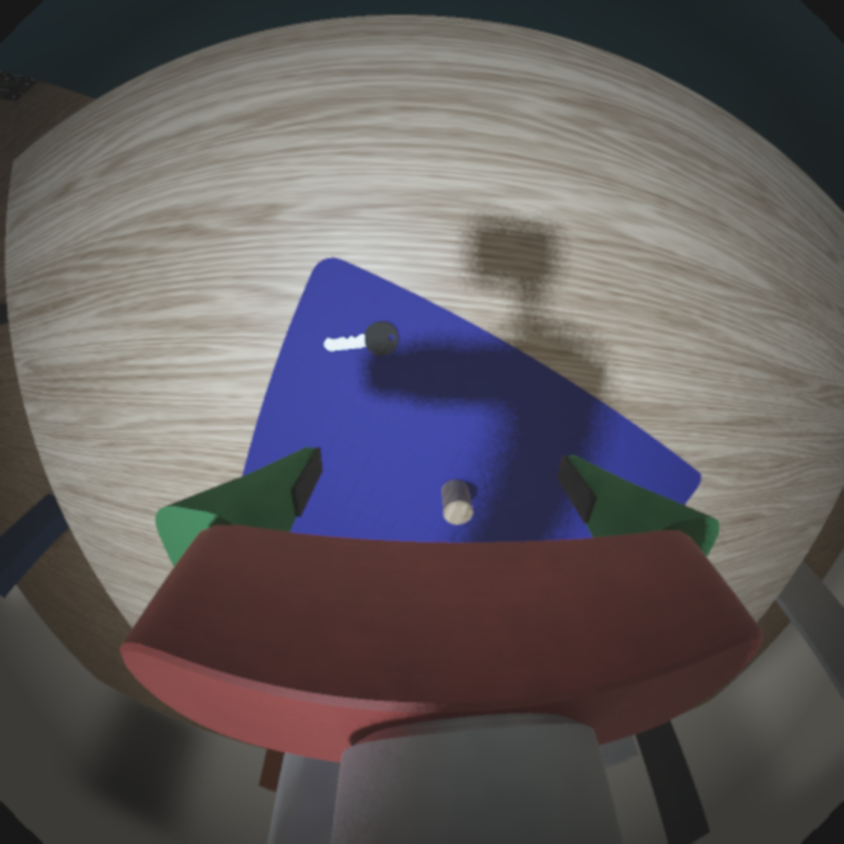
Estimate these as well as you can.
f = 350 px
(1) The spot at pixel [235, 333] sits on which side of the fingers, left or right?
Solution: left
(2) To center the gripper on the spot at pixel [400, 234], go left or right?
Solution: left
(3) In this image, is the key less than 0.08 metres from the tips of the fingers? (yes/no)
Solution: No
